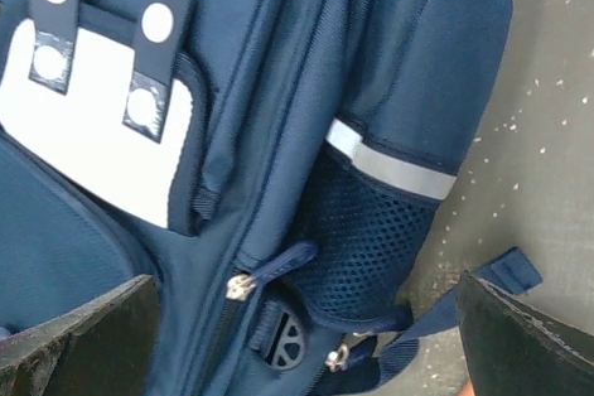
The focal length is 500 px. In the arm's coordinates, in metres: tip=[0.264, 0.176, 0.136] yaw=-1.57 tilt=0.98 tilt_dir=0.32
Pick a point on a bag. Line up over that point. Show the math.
Bag: at (227, 105)
Spot straight below the gripper: (368, 272)
Error right in the image ≈ -0.044 m
Error up in the image ≈ 0.063 m
Image right, in the arm's axes = (cos(yaw), sin(yaw)) = (cos(-1.57), sin(-1.57)) = (0.001, -1.000)
Image up, in the arm's axes = (-sin(yaw), cos(yaw)) = (1.000, 0.001)
Move = error right * image right + error up * image up = -0.044 * (0.001, -1.000) + 0.063 * (1.000, 0.001) = (0.063, 0.044) m
New position = tip + move = (0.264, 0.176) + (0.063, 0.044) = (0.327, 0.220) m
Distance to move = sqrt(0.063^2 + 0.044^2) = 0.077 m
Already lined up (within 0.02 m)? 0.077 >= 0.02, so no
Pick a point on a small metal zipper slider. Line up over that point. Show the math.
Small metal zipper slider: at (241, 285)
Spot straight below the gripper: (368, 272)
Error right in the image ≈ -0.056 m
Error up in the image ≈ -0.008 m
Image right, in the arm's axes = (cos(yaw), sin(yaw)) = (cos(-1.57), sin(-1.57)) = (0.001, -1.000)
Image up, in the arm's axes = (-sin(yaw), cos(yaw)) = (1.000, 0.001)
Move = error right * image right + error up * image up = -0.056 * (0.001, -1.000) + (-0.008) * (1.000, 0.001) = (-0.008, 0.056) m
New position = tip + move = (0.264, 0.176) + (-0.008, 0.056) = (0.256, 0.232) m
Distance to move = sqrt((-0.008)^2 + 0.056^2) = 0.057 m
Already lined up (within 0.02 m)? 0.057 >= 0.02, so no
